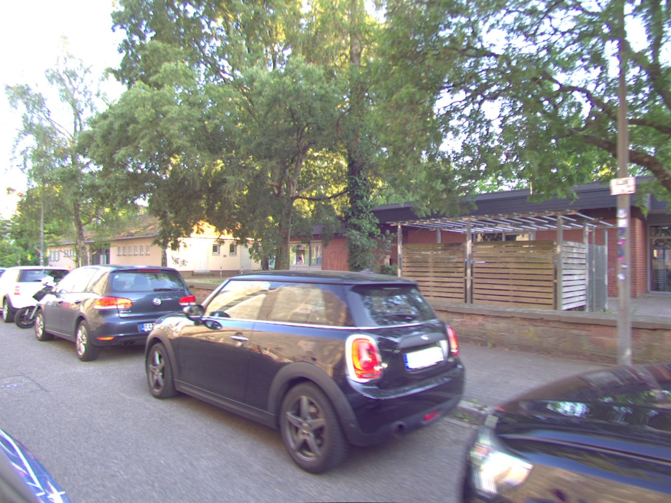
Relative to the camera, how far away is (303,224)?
21076 millimetres

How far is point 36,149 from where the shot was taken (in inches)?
1097

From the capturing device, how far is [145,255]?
34671 millimetres

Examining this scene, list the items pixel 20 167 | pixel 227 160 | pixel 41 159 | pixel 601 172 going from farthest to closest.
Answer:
1. pixel 20 167
2. pixel 41 159
3. pixel 227 160
4. pixel 601 172

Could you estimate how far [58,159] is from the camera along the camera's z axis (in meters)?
24.5

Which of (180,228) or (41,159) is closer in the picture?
(180,228)

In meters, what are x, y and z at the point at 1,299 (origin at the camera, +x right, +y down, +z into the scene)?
(-8.70, 1.21, 11.34)

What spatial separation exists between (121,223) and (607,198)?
30076mm

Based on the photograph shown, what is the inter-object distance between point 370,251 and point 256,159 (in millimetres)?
4494

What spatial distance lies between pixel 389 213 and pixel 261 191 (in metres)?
8.79

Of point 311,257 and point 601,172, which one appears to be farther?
point 311,257

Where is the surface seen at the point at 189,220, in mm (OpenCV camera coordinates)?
(-4949, -1040, 14442)

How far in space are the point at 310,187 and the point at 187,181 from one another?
10.8 metres

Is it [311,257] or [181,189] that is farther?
[311,257]

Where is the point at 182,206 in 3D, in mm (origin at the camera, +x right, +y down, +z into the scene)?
(-5114, -1478, 14310)

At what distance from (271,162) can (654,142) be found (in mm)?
8019

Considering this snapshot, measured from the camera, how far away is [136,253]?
3596cm

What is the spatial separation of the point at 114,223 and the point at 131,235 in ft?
24.1

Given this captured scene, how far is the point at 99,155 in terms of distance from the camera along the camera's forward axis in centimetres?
1299

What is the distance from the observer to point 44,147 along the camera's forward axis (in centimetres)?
2787

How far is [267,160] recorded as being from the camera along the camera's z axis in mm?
11322

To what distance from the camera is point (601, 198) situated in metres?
14.0

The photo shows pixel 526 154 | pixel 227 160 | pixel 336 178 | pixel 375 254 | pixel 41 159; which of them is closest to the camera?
pixel 526 154
